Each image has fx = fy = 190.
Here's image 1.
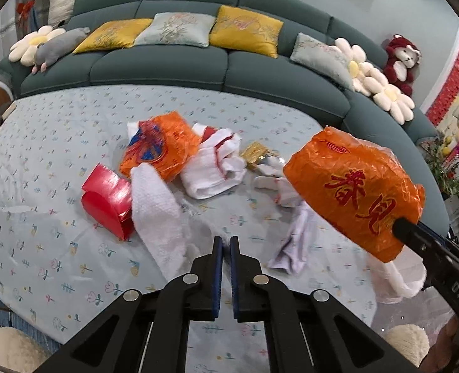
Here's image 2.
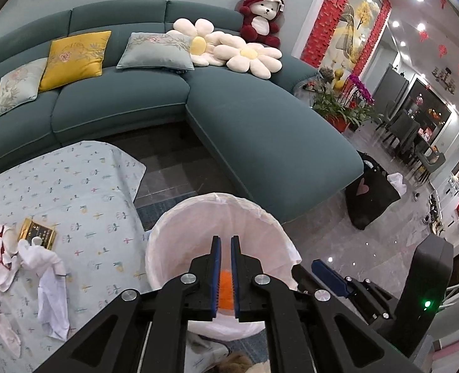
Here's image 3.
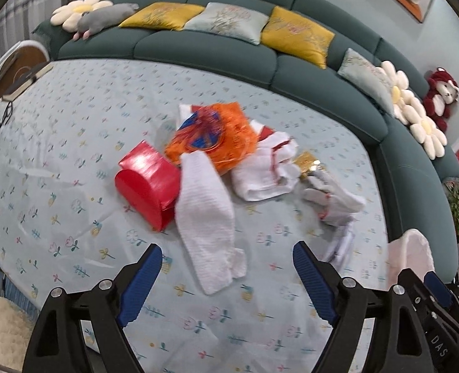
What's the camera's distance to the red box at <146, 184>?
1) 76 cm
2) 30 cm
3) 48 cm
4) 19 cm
4)
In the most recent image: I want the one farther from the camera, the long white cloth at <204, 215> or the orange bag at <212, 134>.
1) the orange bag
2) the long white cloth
1)
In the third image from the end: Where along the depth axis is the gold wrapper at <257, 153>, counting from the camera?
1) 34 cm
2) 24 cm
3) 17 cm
1)
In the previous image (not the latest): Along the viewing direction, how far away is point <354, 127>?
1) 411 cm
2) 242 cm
2)
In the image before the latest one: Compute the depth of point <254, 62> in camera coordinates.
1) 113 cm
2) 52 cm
1)
